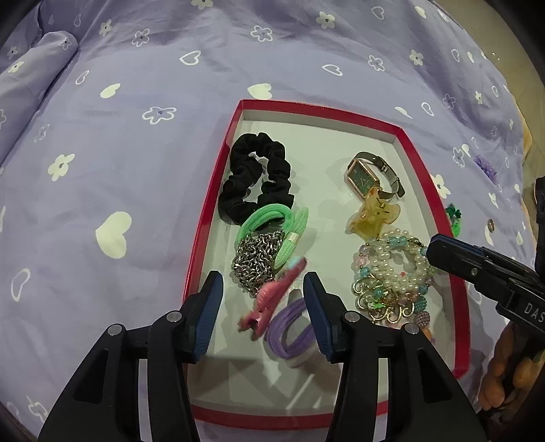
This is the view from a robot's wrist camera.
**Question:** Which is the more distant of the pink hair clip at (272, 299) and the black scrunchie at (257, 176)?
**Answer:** The black scrunchie

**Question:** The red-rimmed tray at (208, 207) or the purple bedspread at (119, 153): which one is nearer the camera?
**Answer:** The red-rimmed tray

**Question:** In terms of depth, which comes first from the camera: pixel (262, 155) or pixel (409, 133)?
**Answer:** Pixel (262, 155)

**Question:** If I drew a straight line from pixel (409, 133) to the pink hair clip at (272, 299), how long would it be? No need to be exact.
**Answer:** 13 inches

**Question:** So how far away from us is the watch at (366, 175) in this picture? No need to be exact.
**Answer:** 7 inches

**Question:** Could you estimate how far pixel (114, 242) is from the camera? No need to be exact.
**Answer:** 5 inches

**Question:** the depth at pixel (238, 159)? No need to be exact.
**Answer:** 7 inches

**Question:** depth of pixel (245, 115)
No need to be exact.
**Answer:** 9 inches

